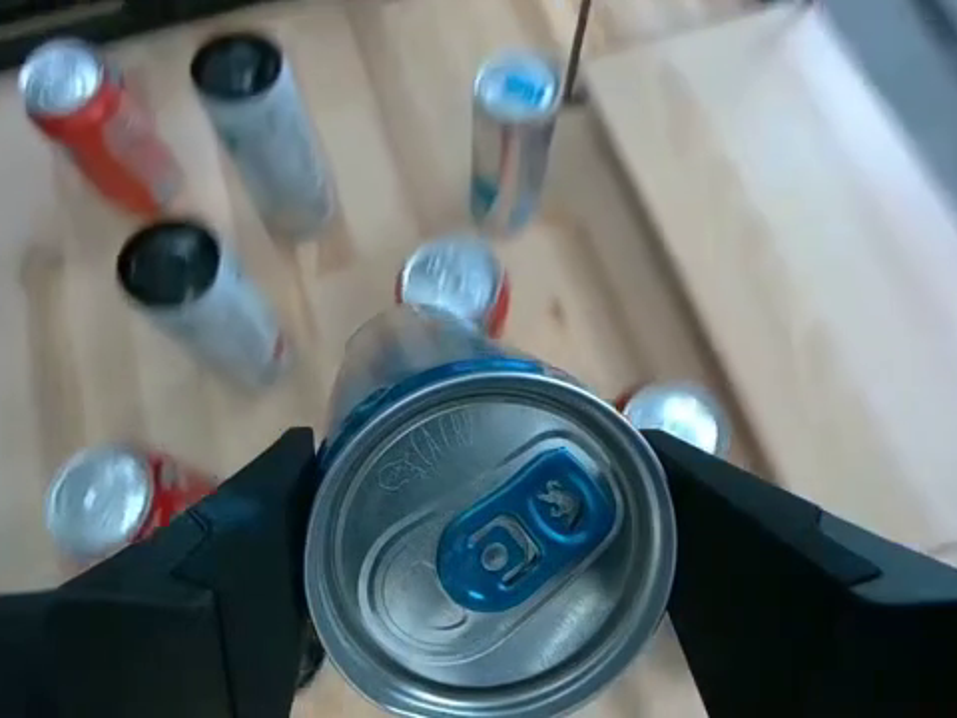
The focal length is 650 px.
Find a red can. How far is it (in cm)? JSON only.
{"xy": [78, 102], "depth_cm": 40.5}
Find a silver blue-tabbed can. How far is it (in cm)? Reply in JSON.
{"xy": [517, 78], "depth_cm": 38.4}
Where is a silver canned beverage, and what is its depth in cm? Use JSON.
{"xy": [491, 555], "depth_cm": 9.0}
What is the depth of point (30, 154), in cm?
54.6
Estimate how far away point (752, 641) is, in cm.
7.1
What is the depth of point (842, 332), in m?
0.416
